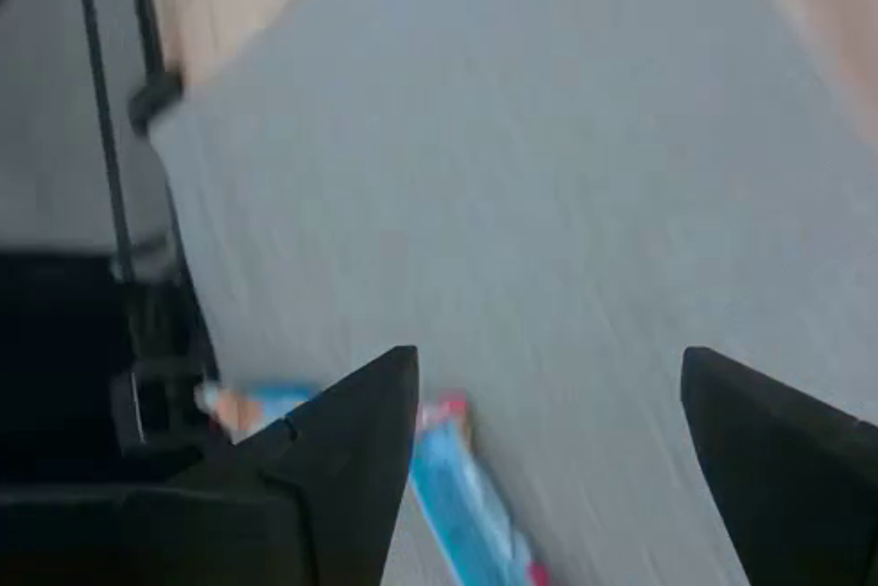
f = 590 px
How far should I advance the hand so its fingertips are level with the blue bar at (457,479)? 4.8 inches
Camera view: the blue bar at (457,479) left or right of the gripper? left
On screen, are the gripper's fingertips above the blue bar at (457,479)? yes
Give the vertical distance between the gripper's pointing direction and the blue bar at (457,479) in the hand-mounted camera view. 5.1 inches down
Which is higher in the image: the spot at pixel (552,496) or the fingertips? the fingertips
